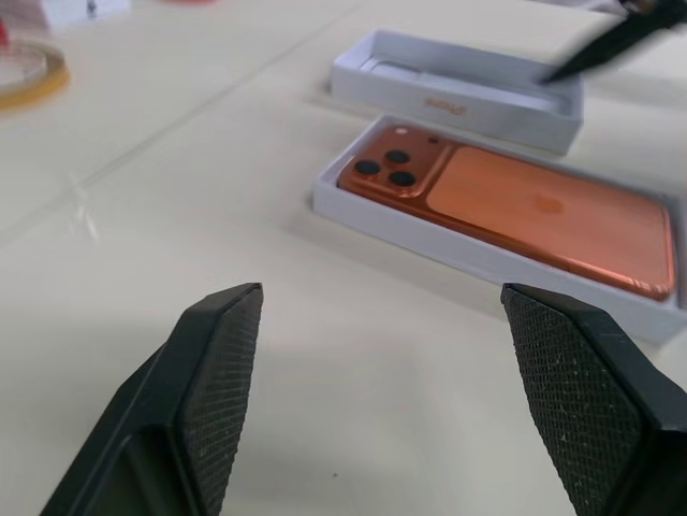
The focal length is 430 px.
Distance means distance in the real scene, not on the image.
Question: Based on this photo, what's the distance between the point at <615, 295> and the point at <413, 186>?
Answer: 4.0 in

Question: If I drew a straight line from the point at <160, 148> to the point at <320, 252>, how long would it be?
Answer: 5.2 in

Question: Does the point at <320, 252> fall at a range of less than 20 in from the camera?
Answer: Yes

